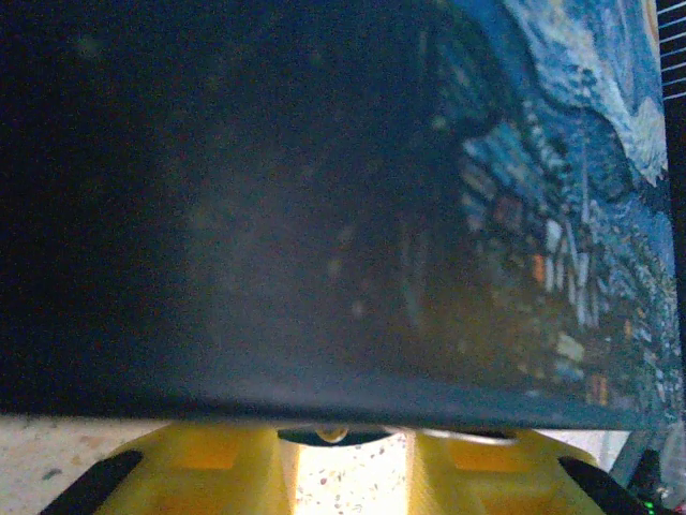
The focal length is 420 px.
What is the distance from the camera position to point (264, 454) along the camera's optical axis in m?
0.063

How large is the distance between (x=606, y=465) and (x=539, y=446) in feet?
1.117

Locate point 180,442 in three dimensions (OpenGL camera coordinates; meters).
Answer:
(-0.026, -0.030, -0.066)

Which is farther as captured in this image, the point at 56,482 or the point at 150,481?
the point at 56,482

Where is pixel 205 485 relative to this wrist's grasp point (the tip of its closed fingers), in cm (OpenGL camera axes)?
(-2.0, 0.3, 3.6)

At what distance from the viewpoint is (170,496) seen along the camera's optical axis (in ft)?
0.190

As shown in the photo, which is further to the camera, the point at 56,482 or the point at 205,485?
the point at 56,482

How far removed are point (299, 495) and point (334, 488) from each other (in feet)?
0.047

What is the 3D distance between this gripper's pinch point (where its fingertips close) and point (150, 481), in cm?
4.6

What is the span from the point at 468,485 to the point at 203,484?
0.119 feet

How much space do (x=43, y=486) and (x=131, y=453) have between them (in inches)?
1.32

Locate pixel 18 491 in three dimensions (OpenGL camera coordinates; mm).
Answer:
(-60, -44, -77)

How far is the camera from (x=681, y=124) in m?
0.543

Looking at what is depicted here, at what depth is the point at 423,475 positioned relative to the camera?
6.6 cm

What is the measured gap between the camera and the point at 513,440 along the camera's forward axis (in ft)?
0.221

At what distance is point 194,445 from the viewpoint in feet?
0.218

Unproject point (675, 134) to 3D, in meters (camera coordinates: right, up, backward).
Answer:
(0.442, 0.162, -0.548)

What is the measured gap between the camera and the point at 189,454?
0.064 m

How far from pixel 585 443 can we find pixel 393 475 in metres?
0.216

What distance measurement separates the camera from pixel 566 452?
0.063 meters

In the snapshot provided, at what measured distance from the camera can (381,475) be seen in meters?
0.145
